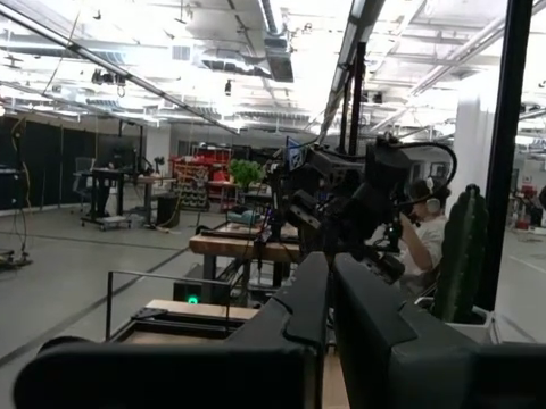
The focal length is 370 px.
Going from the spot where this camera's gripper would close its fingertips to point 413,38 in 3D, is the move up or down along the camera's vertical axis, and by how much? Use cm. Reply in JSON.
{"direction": "up", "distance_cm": 199.8}

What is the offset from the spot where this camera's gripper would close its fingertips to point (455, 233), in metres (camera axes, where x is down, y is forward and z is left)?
(0.031, 0.510, -0.300)

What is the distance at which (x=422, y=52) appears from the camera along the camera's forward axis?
4.456 meters

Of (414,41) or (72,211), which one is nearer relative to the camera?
(414,41)

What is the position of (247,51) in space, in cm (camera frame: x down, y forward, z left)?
(-211.9, 515.2, 34.4)

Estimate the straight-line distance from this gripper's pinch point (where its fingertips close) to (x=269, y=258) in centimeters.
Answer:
170.4

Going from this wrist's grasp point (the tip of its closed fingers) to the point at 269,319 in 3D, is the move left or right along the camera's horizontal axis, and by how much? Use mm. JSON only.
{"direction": "left", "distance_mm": 19}

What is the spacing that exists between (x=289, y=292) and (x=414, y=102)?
5690 millimetres

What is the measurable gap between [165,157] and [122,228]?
4.134 feet

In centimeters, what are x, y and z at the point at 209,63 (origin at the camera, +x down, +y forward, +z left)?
(-196.2, 519.0, 86.3)

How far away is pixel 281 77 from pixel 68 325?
3929 mm

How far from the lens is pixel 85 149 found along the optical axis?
19.084 feet

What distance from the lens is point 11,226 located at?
510.5 centimetres

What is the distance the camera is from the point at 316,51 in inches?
182.40

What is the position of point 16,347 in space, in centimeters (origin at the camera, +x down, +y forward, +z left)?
(92.6, 249.2, 165.5)

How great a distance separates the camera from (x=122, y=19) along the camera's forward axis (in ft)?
15.268

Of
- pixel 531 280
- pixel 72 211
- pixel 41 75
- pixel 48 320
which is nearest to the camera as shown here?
pixel 48 320

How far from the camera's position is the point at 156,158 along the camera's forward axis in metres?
5.849

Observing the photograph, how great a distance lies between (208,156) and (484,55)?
3.970 meters

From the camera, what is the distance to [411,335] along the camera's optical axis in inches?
2.32

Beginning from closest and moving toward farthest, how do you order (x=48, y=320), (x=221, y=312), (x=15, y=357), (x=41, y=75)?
(x=221, y=312)
(x=15, y=357)
(x=48, y=320)
(x=41, y=75)

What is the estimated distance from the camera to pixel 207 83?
18.247ft

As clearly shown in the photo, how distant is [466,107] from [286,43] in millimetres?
2469

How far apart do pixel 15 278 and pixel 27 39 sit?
326.5cm

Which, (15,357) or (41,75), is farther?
(41,75)

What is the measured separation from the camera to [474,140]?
442.3 centimetres
